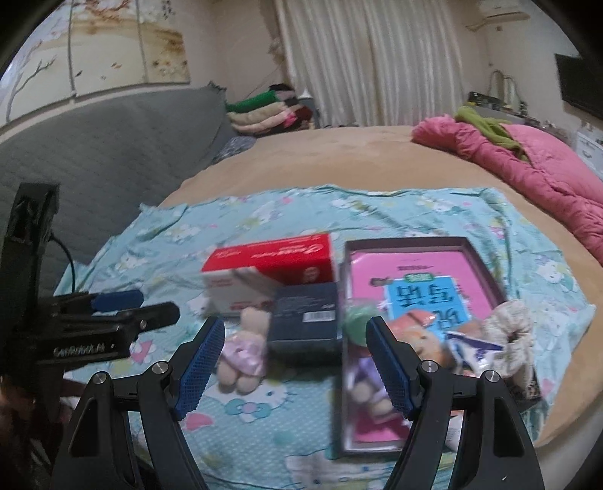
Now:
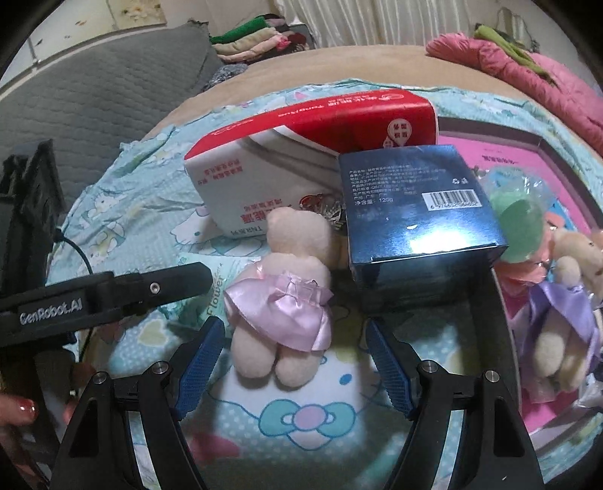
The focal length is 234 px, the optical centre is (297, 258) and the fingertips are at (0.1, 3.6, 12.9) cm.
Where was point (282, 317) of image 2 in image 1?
[240, 359]
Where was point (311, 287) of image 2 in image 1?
[256, 348]
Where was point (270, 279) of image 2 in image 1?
[238, 342]
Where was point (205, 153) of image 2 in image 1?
[213, 271]
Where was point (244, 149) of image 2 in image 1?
[232, 275]
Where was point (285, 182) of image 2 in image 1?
[253, 294]
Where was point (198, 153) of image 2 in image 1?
[209, 270]
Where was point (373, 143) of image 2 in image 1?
[297, 279]
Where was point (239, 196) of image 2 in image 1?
[229, 297]
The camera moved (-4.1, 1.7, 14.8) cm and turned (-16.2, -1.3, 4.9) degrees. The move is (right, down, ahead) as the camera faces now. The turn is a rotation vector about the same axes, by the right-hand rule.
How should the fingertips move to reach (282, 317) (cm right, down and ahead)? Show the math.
Match in image 1: (240, 359)
Lens distortion: too large to triangulate
Depth ≈ 10.3 cm
Right of the camera = (x - centre x) × depth / focal length = (282 - 297) × 10.3 / 234 = -0.7 cm
Down from the camera = (y - centre y) × depth / focal length = (317 - 258) × 10.3 / 234 = 2.6 cm
Offset = (right, down, depth) - fingertips = (-0.7, 2.6, 10.3) - (0.1, 3.6, 12.9) = (-0.8, -1.0, -2.6) cm
Between the fingers? maybe
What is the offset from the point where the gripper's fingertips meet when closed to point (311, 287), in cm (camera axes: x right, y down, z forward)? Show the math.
Match in image 1: (256, 348)
Lens distortion: too large to triangulate
Depth ≈ 11.8 cm
Right of the camera = (x - centre x) × depth / focal length = (311 - 297) × 11.8 / 234 = 0.7 cm
Down from the camera = (y - centre y) × depth / focal length = (287 - 258) × 11.8 / 234 = 1.5 cm
Offset = (right, down, depth) - fingertips = (0.7, 1.5, 11.8) - (0.1, 3.6, 12.9) = (0.6, -2.1, -1.1) cm
Between the fingers? no
